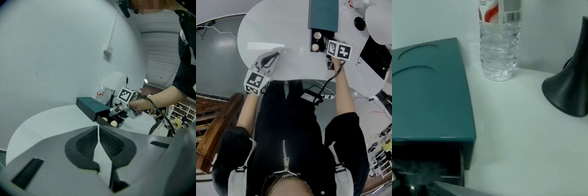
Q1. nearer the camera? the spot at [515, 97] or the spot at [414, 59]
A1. the spot at [414, 59]

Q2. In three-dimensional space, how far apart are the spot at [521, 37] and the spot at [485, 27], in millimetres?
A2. 97 mm

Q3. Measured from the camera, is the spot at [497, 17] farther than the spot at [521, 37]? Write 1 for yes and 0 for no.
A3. 0

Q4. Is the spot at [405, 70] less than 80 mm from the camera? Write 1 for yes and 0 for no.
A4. 0

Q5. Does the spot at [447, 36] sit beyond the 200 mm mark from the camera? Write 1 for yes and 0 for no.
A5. 1

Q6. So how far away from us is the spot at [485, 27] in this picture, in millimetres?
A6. 217 mm

